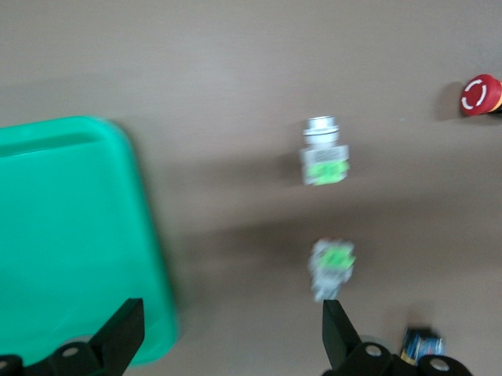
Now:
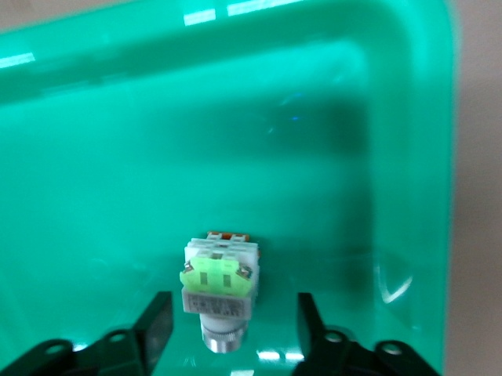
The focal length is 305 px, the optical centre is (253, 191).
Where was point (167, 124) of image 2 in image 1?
[25, 174]
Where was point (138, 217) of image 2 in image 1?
[12, 224]
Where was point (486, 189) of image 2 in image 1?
[179, 195]
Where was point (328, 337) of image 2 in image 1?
on the gripper
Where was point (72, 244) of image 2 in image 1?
out of view
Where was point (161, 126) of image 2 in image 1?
[22, 174]
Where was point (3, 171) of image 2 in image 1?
out of view
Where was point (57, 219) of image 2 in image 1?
out of view
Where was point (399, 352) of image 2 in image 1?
on the gripper
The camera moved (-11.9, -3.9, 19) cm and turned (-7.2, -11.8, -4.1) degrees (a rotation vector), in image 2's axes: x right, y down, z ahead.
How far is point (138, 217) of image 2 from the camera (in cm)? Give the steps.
Match in image 1: (12, 224)
Lens distortion: small
Without the rotation = (12, 224) rotated by (7.2, 11.8, 4.1) degrees = (101, 171)
Shift in y = 171 - 217 = -46 px
Pixels from centre = 171 - 191 = -20 px
Depth = (focal length × move down - pixels from centre × move ahead) / shift = (305 × (-3.9) - (-20) × 19) / (-46) = (-1189.5 - (-380)) / (-46) = -809.5 / (-46) = 17.6 cm
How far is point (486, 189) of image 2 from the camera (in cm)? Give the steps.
Match in image 1: (179, 195)
Lens distortion: small
Without the rotation = (179, 195) rotated by (7.2, 11.8, 4.1) degrees = (244, 154)
Shift in x = 244 - 486 = -242 px
Pixels from centre = 244 - 253 = -9 px
Depth = (focal length × move right - pixels from centre × move ahead) / shift = (305 × (-11.9) - (-9) × 19) / (-242) = (-3629.5 - (-171)) / (-242) = -3458.5 / (-242) = 14.3 cm
